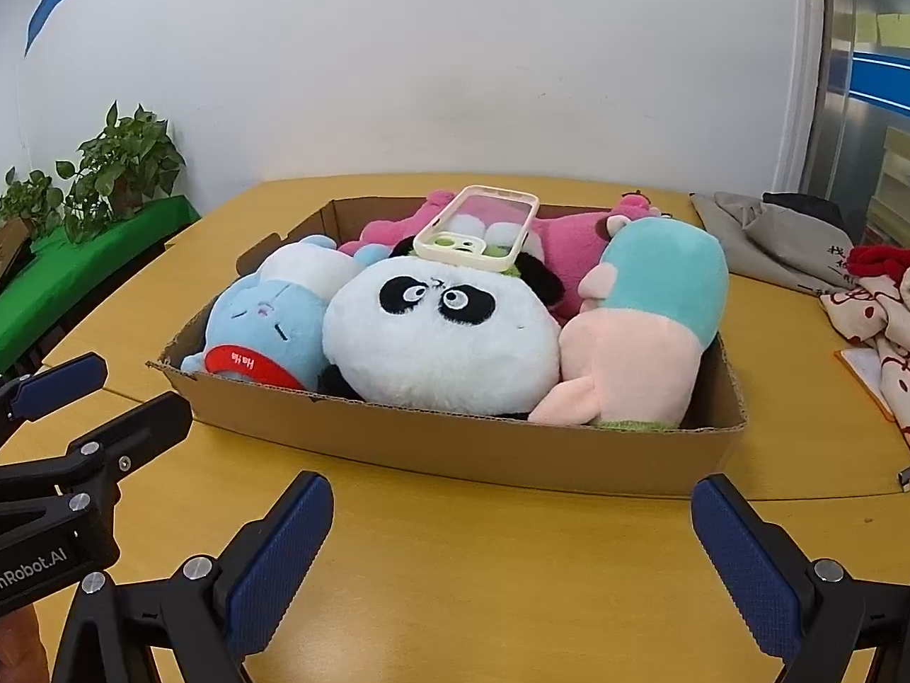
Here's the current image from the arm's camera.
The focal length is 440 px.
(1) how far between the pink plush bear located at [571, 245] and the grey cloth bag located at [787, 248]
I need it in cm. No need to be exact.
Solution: Approximately 43 cm.
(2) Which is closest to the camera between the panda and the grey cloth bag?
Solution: That would be the panda.
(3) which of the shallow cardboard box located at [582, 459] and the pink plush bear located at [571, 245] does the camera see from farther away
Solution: That would be the pink plush bear.
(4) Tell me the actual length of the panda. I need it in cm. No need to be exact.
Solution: I'd guess 15 cm.
